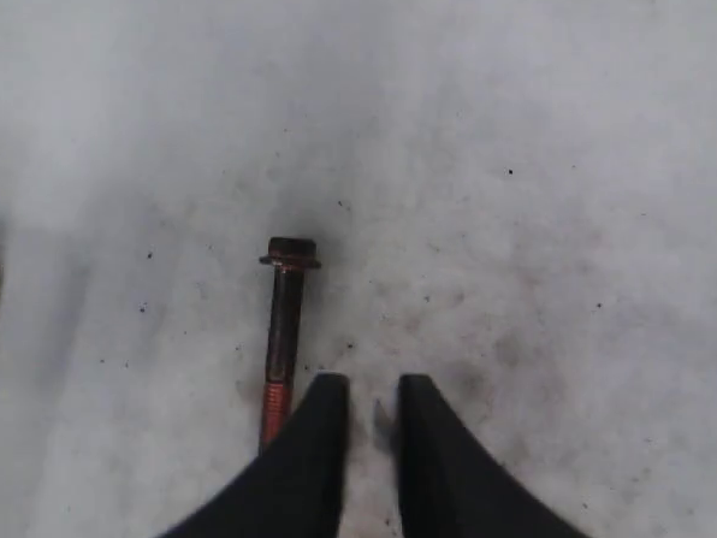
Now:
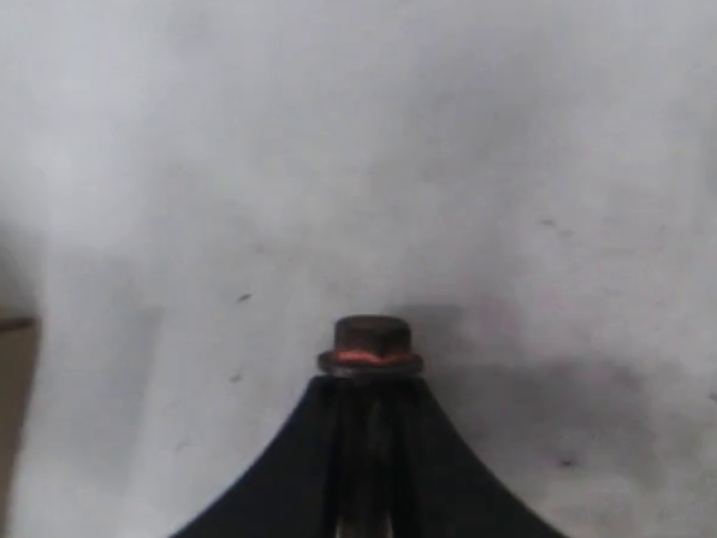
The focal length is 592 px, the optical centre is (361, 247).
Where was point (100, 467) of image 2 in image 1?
[39, 383]
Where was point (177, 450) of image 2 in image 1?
[99, 365]
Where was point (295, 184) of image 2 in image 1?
[182, 180]
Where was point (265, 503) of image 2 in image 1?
on the gripper
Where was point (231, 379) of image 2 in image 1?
[139, 312]
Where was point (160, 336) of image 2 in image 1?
[86, 286]
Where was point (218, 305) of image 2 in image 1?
[129, 261]
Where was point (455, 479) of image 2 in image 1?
on the gripper
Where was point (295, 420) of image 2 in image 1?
on the gripper
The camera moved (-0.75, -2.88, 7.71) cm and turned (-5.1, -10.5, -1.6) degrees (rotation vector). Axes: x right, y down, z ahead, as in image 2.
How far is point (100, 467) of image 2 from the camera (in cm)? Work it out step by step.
In image 1: (39, 383)
Lens distortion: small
Without the rotation = (39, 383) rotated by (5.1, 10.5, 1.6) degrees = (169, 313)
Disparity in y = 313 − 467 = -154 px
Pixels from centre = 313 − 247 = 66 px
Depth = (focal length × move down − pixels from centre × move ahead) / disparity = (592 × (-2.88) − 66 × 7.71) / (-154) = (-1704.96 − 508.86) / (-154) = -2213.82 / (-154) = 14.4 cm
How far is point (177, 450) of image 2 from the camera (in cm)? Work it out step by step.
In image 1: (99, 365)
Lens distortion: small
Without the rotation = (99, 365) rotated by (5.1, 10.5, 1.6) degrees = (221, 300)
Disparity in y = 300 − 450 = -150 px
Pixels from centre = 300 − 247 = 53 px
Depth = (focal length × move down − pixels from centre × move ahead) / disparity = (592 × (-2.88) − 53 × 7.71) / (-150) = (-1704.96 − 408.63) / (-150) = -2113.59 / (-150) = 14.1 cm
